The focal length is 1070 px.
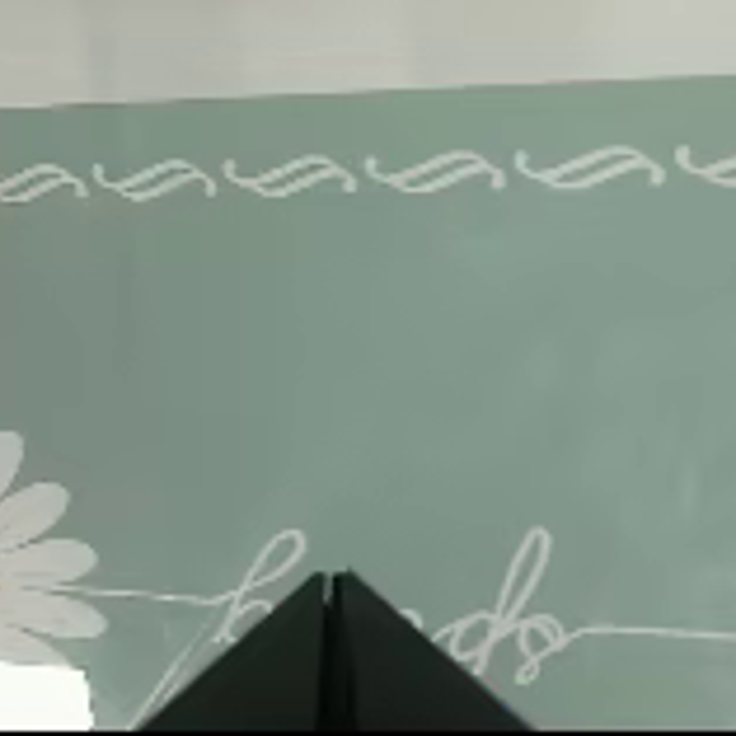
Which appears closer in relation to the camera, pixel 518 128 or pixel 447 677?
pixel 447 677

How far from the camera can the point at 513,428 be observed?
0.282m

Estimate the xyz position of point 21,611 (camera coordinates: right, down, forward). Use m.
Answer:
(-0.108, 0.076, 0.328)

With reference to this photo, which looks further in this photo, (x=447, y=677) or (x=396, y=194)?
(x=396, y=194)

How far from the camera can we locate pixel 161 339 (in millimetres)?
295

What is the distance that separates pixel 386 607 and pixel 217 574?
14.4cm

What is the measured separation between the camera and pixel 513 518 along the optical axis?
28.8cm

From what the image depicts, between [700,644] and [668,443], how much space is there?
0.057 m

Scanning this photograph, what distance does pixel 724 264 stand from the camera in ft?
0.857

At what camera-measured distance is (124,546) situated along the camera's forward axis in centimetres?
31.4

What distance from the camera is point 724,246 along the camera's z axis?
0.854 feet

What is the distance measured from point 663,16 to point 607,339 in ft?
0.250

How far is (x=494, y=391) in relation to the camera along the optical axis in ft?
0.919

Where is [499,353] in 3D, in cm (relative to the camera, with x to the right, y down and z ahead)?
(3.4, -0.4, 27.7)

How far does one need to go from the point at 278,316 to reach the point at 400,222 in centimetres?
4.1

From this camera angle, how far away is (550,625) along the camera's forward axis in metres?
0.294

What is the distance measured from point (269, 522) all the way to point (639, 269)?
12.2 cm

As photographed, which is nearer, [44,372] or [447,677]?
[447,677]

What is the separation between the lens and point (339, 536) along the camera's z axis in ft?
0.983

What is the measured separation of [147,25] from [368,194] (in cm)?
7.0

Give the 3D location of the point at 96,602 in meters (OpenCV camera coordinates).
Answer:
(-0.083, 0.071, 0.322)
